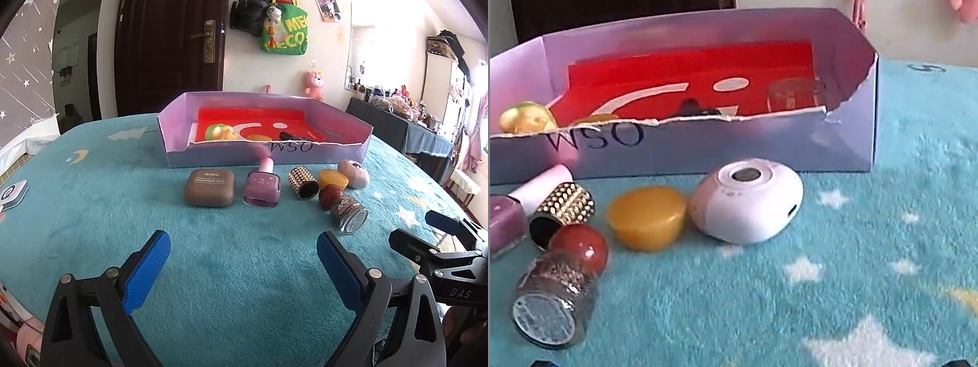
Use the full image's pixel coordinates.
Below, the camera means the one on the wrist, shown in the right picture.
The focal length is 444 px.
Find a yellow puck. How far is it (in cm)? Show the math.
Position in the image: (648, 216)
Edges: (607, 222), (687, 217)
Size in the image = √((687 - 607)² + (222 - 217)²) = 80 px
Actual size ≈ 3.6 cm
Depth = focal length × actual size / size in the image = 444 × 3.6 / 80 = 20.0 cm
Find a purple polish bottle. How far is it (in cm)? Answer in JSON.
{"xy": [492, 226], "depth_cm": 19.0}
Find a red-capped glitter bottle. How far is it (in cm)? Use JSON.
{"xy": [561, 289], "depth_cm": 13.9}
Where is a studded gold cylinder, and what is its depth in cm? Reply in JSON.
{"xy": [564, 205], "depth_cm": 19.1}
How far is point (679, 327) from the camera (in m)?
0.154
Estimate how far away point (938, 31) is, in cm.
116.3
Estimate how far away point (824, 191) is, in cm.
22.6
